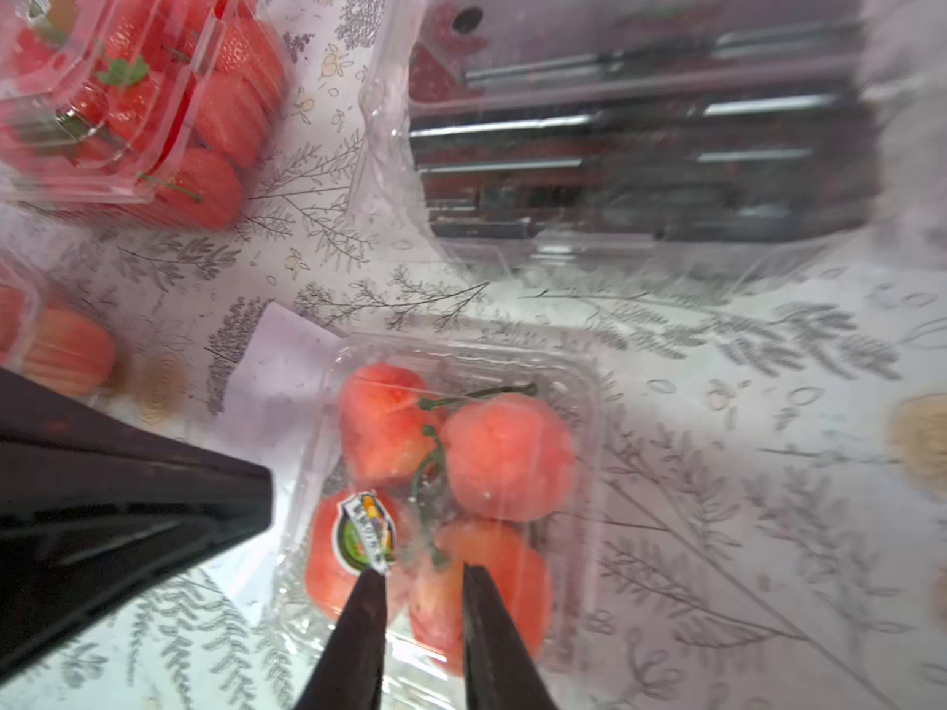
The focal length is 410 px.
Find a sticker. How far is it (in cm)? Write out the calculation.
Pixel: (364, 538)
Endpoints: (336, 532), (394, 535)
Size in pixels = √((394 − 336)² + (535 − 532)²) = 58 px
Real size ≈ 1.8 cm
Depth = focal length × real size ÷ size in pixels = 410 × 1.8 ÷ 58 = 12.7 cm
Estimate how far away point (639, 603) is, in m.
0.134
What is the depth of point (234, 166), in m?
0.228
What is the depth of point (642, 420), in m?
0.146
